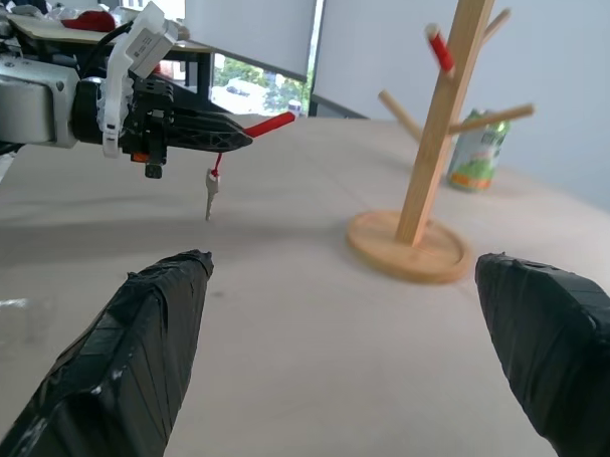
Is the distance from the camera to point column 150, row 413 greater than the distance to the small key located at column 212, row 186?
no
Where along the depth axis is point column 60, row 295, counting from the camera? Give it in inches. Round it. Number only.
11
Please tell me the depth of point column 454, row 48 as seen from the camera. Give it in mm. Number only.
307
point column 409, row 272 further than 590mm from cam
no
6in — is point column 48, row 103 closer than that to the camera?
no
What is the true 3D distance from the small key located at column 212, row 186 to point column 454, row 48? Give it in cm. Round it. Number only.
24
